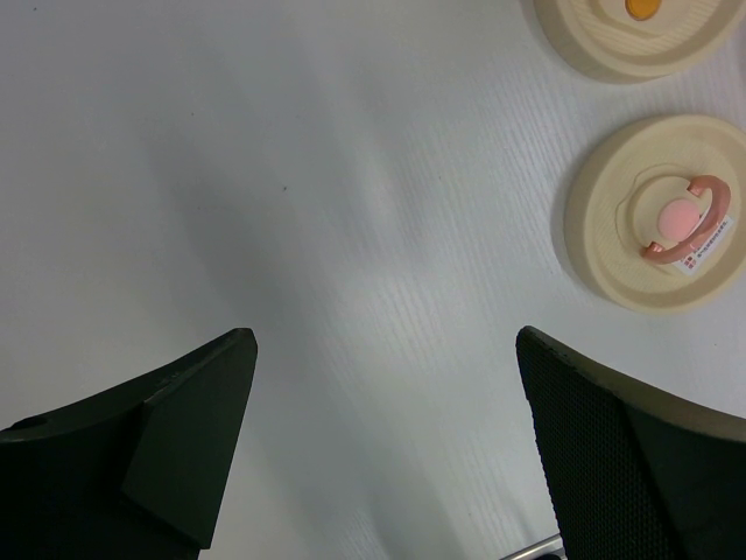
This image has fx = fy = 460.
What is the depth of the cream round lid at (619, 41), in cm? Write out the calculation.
Physical size ≈ 9.0 cm
Opposite edges: (550, 41), (722, 41)
Size in the image = 722 - 550 = 172 px
Distance = focal length × physical size / size in the image = 460 × 9.0 / 172 = 24.1 cm
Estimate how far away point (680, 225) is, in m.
0.256
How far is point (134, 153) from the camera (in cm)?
23.4
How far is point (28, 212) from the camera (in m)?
0.235
